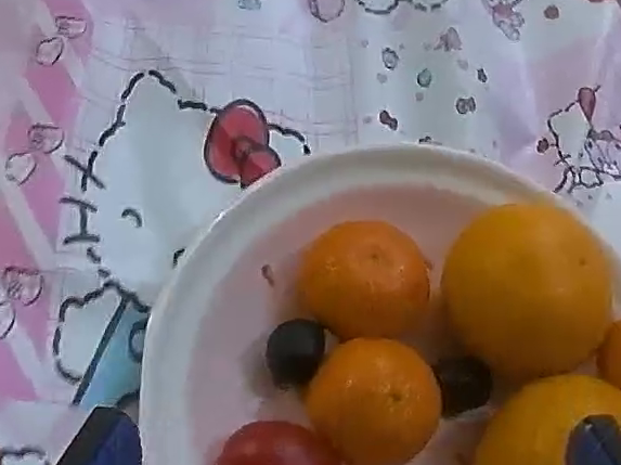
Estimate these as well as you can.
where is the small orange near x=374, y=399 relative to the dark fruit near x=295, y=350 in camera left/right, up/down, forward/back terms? right 1.0 inches / down 0.5 inches / back 0.7 inches
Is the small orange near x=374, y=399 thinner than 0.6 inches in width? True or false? false
